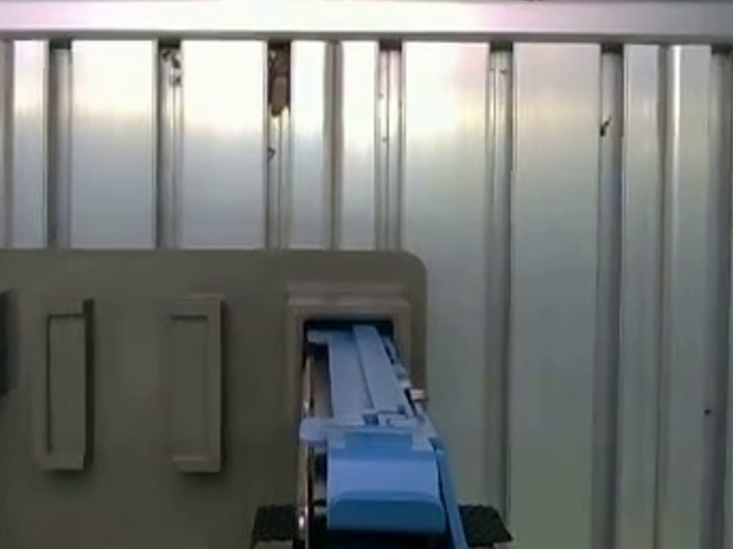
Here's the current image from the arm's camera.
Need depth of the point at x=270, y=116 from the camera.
30.6 centimetres
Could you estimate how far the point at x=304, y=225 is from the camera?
30.6 centimetres
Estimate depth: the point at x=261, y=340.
29.9 centimetres
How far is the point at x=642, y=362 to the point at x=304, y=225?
13.2 centimetres
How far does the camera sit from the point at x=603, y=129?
31.1 centimetres
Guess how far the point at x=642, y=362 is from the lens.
31.7 centimetres
